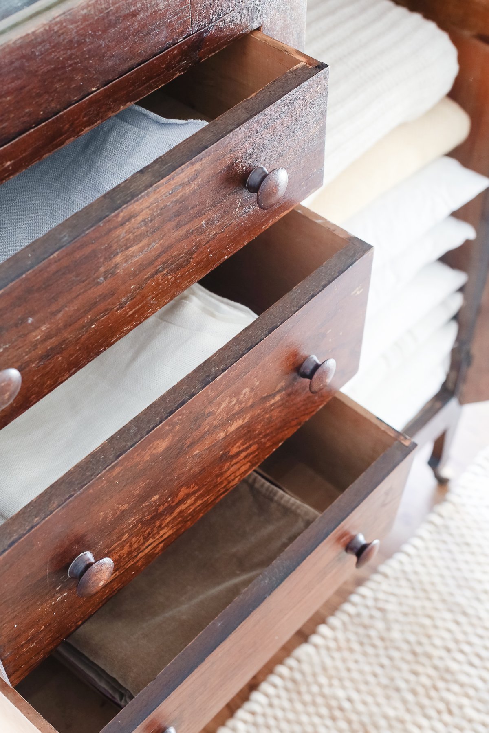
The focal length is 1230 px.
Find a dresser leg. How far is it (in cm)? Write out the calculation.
Location: (443, 452)
Edge pixels: (438, 483), (458, 410)
Apparent size = √((458 - 438)² + (483 - 410)²) = 76 px
Real size ≈ 12.0 cm
Distance = focal length × real size / apparent size = 1230 × 12.0 / 76 = 194.2 cm
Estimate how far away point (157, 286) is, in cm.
105.2
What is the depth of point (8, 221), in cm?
109.5
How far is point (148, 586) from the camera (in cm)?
133.3
